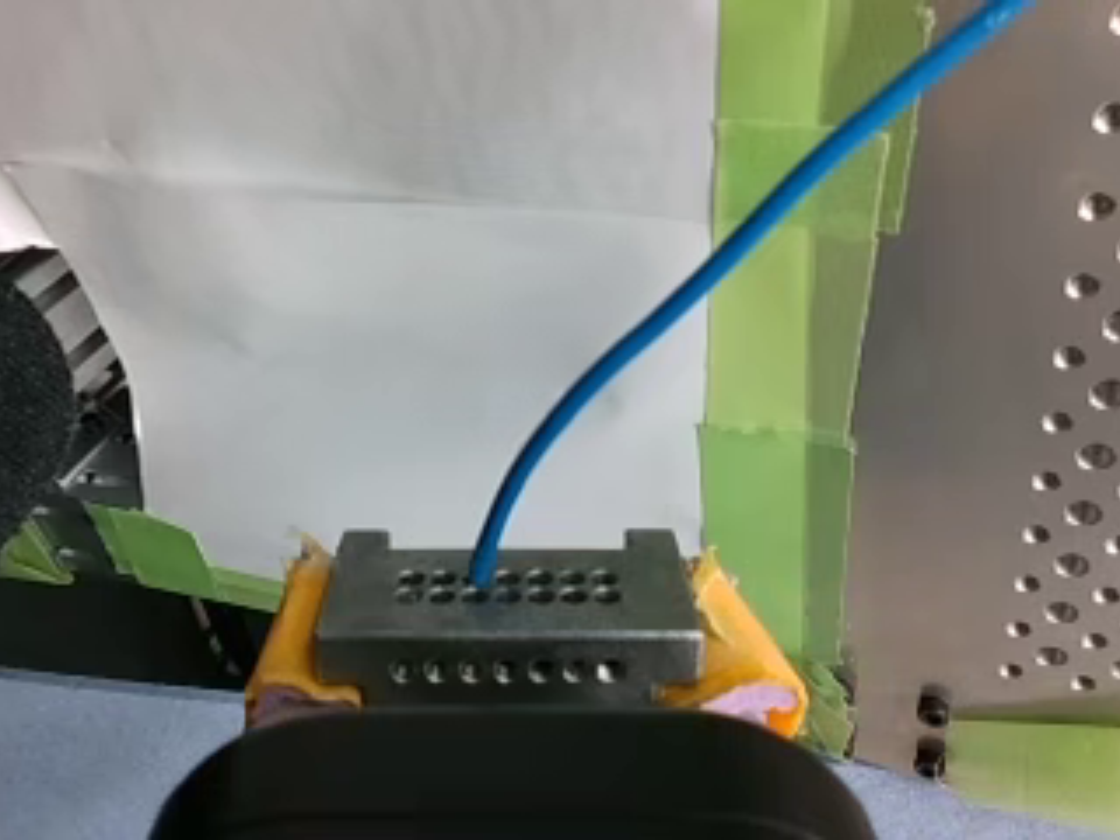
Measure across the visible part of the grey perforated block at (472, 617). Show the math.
Physical span ≈ 3.9 cm
Edges: (320, 617), (694, 617)
Span in pixels = 694 − 320 = 374 px
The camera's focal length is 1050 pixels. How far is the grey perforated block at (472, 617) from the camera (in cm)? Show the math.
Depth = focal length × physical span ÷ span in pixels = 1050 × 3.9 ÷ 374 = 10.9 cm
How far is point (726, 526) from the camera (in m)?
0.335
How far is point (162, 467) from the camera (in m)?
0.466
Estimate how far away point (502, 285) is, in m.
0.309
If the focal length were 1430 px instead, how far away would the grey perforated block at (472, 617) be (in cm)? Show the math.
Depth = focal length × physical span ÷ span in pixels = 1430 × 3.9 ÷ 374 = 14.9 cm
